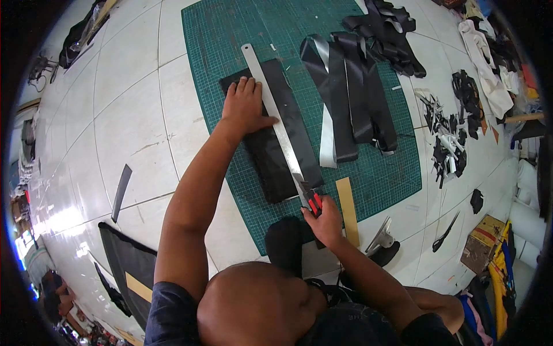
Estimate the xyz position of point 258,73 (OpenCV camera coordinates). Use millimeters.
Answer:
(-58, -270, 398)

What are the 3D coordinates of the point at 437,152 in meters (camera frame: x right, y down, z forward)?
(0.595, -0.096, 0.466)

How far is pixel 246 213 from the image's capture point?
470 mm

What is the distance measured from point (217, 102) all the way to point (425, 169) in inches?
27.84

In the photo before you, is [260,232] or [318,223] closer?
[318,223]

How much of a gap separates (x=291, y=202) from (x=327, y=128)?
8.49 inches

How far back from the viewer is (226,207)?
45.6 centimetres

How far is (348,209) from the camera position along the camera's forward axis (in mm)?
476

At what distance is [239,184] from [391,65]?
599 mm

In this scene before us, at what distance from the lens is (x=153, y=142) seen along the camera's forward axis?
425mm

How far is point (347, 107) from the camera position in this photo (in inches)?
16.56

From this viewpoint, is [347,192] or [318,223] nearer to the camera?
[318,223]

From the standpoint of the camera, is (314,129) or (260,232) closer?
(314,129)

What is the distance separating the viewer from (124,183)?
43.6 centimetres

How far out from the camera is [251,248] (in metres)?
0.489

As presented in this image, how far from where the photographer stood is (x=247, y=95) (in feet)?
1.114

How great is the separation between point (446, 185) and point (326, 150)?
58.3 centimetres

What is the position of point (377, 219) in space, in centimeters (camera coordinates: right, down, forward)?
(30.9, 13.5, 49.4)

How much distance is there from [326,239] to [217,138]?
32.7 centimetres

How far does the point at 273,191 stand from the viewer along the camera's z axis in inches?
17.22

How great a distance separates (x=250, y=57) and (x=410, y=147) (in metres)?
0.553
